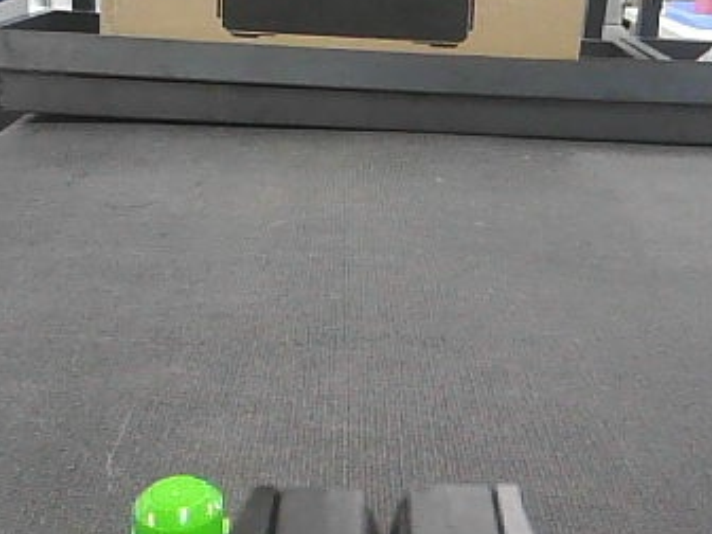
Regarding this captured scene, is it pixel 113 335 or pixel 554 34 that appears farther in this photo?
pixel 554 34

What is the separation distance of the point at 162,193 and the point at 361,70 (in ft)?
0.885

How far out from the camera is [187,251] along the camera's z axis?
665 millimetres

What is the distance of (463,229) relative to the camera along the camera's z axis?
28.44 inches

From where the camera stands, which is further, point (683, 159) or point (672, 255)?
point (683, 159)

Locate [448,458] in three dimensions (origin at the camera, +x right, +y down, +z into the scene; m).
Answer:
(0.038, 0.080, 0.435)

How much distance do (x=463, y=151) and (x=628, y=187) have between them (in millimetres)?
157

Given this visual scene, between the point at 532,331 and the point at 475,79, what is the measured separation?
17.89 inches

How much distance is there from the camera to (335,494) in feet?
0.351

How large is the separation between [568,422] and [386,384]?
0.087 metres

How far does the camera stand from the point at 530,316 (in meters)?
0.583

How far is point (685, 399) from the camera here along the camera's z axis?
49.6cm

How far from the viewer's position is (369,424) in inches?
18.16

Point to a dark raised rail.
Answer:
(518,104)

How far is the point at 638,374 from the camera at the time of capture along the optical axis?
52.2cm

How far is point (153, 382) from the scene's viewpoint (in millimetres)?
492

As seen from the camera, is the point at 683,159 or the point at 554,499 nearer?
the point at 554,499

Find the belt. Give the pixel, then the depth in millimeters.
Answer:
(602,329), 571 millimeters

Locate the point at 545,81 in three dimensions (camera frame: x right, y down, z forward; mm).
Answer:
(176, -173, 972)
